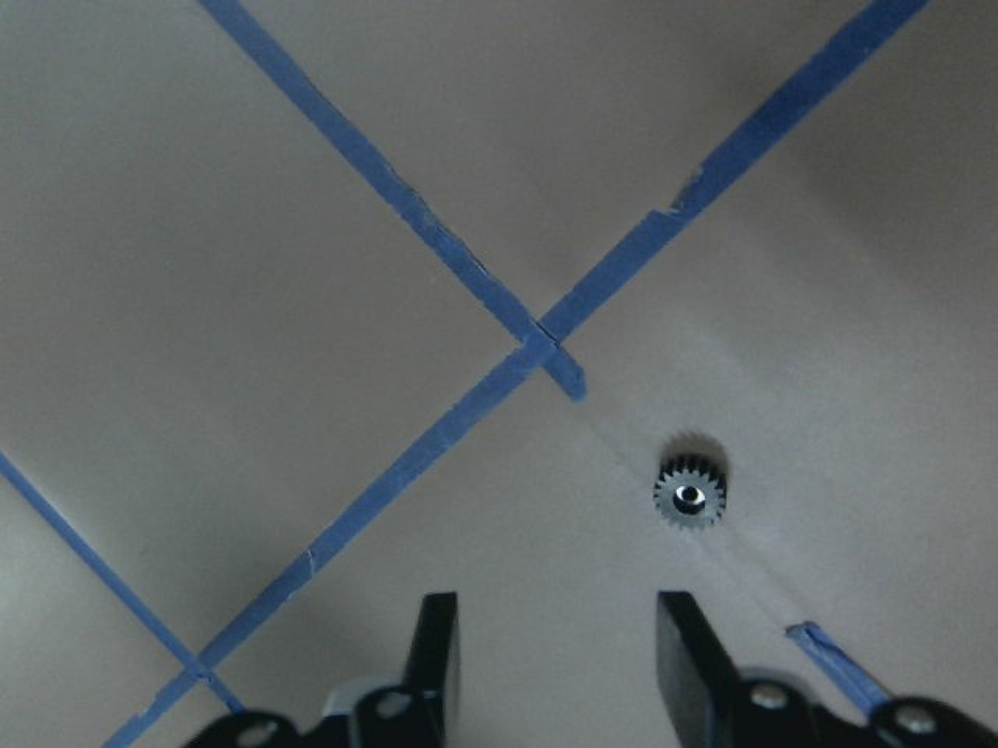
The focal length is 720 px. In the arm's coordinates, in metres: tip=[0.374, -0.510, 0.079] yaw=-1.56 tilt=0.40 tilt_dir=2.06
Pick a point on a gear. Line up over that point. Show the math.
Gear: pixel (691, 490)
Going straight down, the gripper lands at: (631, 485)
Gap right in the picture ≈ 0.019 m
Gap up in the picture ≈ 0.002 m
Picture right, in the arm's axes = (cos(yaw), sin(yaw)) = (cos(-1.56), sin(-1.56)) = (0.011, -1.000)
Picture up, in the arm's axes = (-sin(yaw), cos(yaw)) = (1.000, 0.011)
Move = gap right · picture right + gap up · picture up = 0.019 · (0.011, -1.000) + 0.002 · (1.000, 0.011) = (0.002, -0.019) m
New position = tip + move = (0.374, -0.510) + (0.002, -0.019) = (0.376, -0.529) m
Distance to move = √(0.002² + (-0.019)²) = 0.019 m
Lined up before the move (within 0.02 m)? 0.019 < 0.02, so yes
